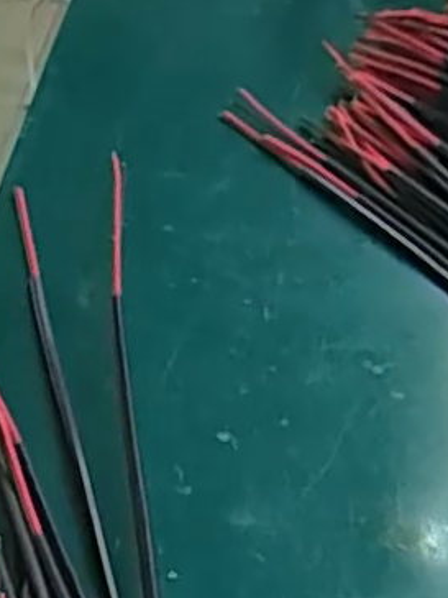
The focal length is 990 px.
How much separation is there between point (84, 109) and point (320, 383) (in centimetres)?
16.6

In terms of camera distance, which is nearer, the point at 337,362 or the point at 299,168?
the point at 337,362

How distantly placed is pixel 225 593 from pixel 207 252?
0.128m

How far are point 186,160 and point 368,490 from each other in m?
0.157

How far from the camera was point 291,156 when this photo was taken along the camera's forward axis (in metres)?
0.375

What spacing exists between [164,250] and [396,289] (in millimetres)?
79

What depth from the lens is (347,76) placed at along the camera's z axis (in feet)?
1.296

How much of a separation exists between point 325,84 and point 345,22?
39 mm

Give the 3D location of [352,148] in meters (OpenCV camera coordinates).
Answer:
(0.048, -0.056, 0.371)

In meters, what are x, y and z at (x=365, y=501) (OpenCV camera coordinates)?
(0.038, 0.055, 0.269)

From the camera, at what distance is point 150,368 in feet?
0.989

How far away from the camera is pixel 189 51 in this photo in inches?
17.00

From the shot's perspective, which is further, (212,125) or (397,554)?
(212,125)

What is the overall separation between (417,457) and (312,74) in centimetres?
18.5

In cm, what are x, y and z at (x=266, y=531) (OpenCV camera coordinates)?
(1.1, 6.1, 26.3)

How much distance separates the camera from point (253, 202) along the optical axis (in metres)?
0.359

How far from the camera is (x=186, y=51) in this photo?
17.01 inches

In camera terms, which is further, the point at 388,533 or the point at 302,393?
the point at 302,393

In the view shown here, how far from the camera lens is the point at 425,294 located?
32.5 cm

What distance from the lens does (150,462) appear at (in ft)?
0.914

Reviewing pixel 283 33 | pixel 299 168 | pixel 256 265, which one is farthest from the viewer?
pixel 283 33

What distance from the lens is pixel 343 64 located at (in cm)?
40.0

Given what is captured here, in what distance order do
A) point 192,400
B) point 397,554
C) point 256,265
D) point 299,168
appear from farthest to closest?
point 299,168
point 256,265
point 192,400
point 397,554
